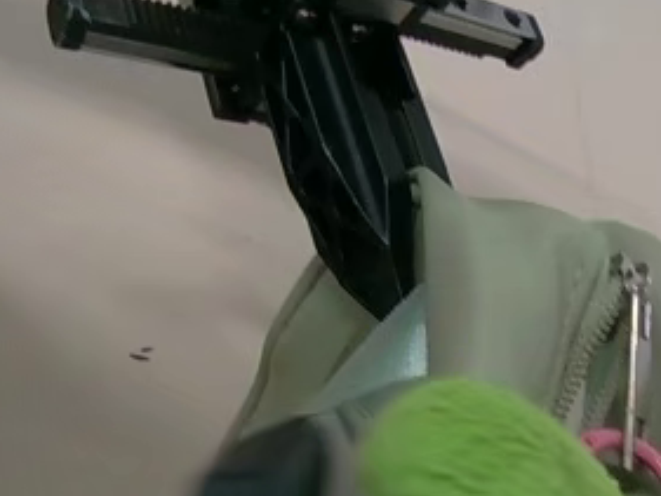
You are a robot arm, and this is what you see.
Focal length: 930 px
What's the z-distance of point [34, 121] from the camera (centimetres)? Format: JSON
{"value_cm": 36.1}
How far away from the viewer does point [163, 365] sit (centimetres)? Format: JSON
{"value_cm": 30.6}
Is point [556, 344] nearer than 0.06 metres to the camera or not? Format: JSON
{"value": false}
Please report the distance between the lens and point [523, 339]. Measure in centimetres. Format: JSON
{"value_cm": 14.4}
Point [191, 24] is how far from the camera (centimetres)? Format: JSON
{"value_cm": 21.4}
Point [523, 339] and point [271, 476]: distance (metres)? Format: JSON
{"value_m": 0.073}
